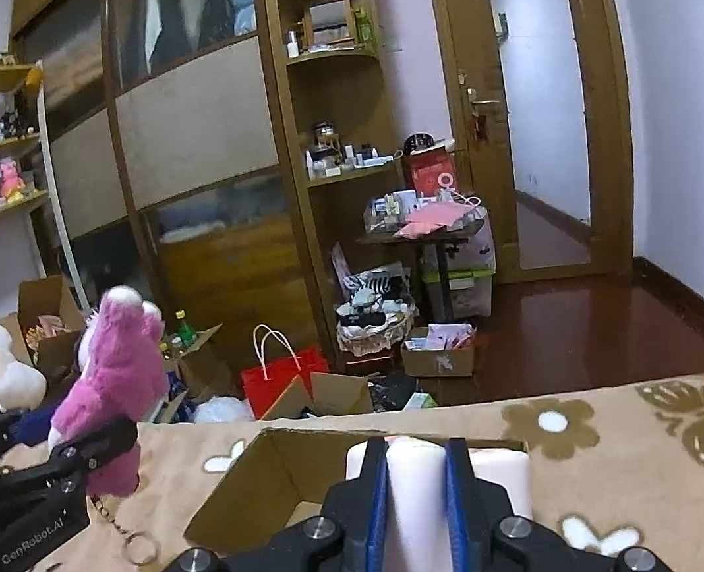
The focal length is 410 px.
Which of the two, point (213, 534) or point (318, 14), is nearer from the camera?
point (213, 534)

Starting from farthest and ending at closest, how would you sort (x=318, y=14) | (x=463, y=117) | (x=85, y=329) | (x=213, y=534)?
(x=463, y=117), (x=318, y=14), (x=85, y=329), (x=213, y=534)

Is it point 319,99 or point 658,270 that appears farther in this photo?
point 658,270

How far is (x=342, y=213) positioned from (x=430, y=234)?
500mm

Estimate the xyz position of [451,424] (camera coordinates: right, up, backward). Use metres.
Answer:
(0.119, -0.167, -0.462)

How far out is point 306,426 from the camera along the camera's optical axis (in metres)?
0.54

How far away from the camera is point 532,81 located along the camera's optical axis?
164.4 cm

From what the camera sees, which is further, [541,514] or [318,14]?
[318,14]

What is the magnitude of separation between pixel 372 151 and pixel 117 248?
1.18 m

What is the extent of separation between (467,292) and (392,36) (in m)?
1.23

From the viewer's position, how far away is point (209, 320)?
5.380ft

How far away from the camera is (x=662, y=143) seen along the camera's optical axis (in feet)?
4.61

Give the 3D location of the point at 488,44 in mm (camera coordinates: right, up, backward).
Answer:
(575, 1160, -1590)

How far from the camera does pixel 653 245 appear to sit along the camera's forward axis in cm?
164.5

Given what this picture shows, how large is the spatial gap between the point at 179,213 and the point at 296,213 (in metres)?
0.54

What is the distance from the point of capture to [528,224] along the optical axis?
6.189 ft

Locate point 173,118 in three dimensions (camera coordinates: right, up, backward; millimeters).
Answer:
(-670, 625, -1309)

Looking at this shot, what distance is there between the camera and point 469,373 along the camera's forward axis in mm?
1270

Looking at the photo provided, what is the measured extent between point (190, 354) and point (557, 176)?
5.846 feet

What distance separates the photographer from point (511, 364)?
133.6 cm

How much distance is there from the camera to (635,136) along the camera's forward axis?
1.59m

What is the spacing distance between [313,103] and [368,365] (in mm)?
1004

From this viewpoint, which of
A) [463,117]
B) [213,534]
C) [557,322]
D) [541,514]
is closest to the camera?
[213,534]
